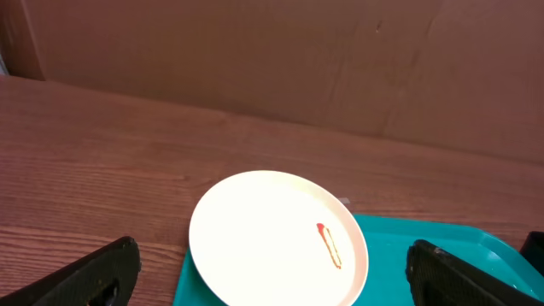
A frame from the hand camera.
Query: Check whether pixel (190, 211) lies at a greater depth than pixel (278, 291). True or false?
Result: True.
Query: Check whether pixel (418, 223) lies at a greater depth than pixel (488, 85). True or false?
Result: False.
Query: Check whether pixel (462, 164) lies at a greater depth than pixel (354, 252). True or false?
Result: True.
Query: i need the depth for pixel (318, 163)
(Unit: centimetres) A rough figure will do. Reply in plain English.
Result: Its depth is about 49 cm.
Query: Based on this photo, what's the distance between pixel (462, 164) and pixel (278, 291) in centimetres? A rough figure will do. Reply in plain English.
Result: 54 cm
